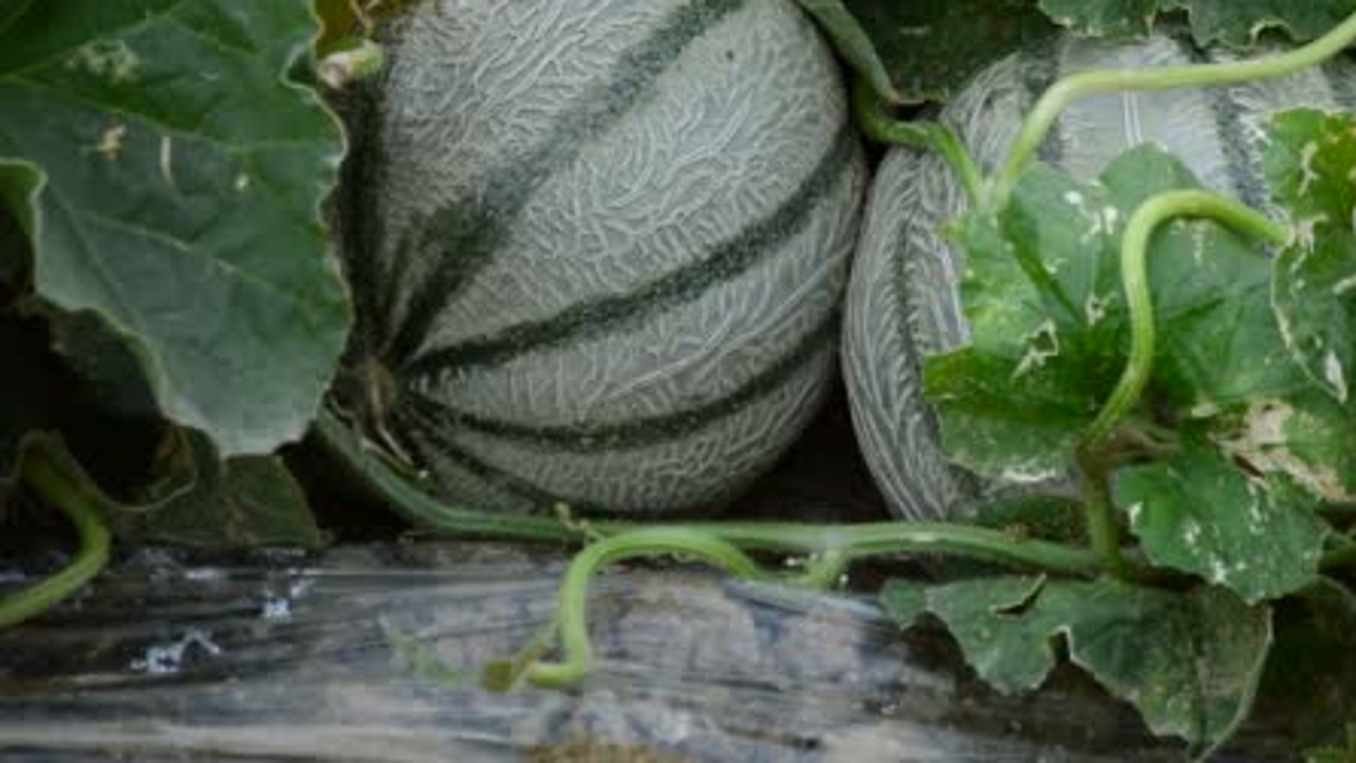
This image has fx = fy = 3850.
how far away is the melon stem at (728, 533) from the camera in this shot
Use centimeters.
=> The range from the camera to the melon stem at (728, 533) is 93.6 cm.
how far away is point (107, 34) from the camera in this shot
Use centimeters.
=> The range from the camera to point (107, 34) is 87.4 cm.
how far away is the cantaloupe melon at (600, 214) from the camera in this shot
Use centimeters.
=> The range from the camera to the cantaloupe melon at (600, 214) is 98.2 cm.
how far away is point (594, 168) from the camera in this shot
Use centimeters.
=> The range from the camera to point (594, 168) is 98.3 cm.
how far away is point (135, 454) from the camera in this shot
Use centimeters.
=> The range from the camera to point (135, 454) is 96.4 cm.
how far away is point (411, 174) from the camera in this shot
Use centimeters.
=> The range from the camera to point (411, 174) is 99.0 cm.
